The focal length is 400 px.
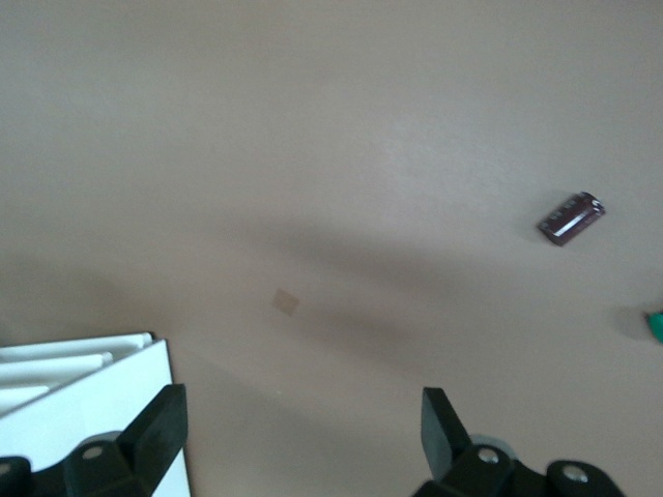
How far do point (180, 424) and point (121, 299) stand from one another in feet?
1.457

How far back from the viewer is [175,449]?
0.141m

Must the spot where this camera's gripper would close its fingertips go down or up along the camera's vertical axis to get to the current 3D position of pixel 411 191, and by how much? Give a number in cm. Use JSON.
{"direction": "up", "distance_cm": 12.4}

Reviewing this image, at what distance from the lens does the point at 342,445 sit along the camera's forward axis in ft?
1.598

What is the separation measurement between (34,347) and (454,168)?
1.866 ft

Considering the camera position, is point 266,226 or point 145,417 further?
point 266,226

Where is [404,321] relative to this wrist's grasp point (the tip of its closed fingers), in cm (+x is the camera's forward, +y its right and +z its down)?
(29.0, 9.0, 2.1)

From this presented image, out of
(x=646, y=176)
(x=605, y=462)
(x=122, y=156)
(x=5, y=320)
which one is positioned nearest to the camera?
(x=646, y=176)

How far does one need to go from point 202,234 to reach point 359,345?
0.767 ft

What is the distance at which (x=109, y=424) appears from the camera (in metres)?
0.412

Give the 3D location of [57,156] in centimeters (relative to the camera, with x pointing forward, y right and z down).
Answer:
(52.5, -36.6, -12.3)

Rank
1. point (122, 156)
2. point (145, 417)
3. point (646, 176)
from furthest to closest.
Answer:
point (122, 156)
point (646, 176)
point (145, 417)

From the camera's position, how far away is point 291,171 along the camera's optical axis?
0.462 m

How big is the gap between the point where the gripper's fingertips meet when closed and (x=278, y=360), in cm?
34.2

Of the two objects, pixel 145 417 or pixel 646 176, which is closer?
pixel 145 417

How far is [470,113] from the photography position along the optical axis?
415mm

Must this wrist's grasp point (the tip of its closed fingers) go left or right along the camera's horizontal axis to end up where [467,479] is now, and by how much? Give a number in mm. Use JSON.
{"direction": "right", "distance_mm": 43}

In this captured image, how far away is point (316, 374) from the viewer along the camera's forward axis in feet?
1.586

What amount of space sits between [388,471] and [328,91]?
449mm

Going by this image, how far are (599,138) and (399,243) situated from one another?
0.731 feet

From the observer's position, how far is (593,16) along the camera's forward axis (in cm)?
38.3

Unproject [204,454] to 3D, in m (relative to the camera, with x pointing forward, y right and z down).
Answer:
(0.529, -0.172, 0.272)

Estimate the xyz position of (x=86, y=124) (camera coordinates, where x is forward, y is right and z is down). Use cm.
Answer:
(51.0, -31.8, -16.1)

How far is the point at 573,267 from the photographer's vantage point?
41.1 centimetres

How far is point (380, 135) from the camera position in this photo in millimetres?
436

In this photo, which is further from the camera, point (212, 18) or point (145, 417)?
point (212, 18)

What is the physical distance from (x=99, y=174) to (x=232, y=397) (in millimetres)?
334
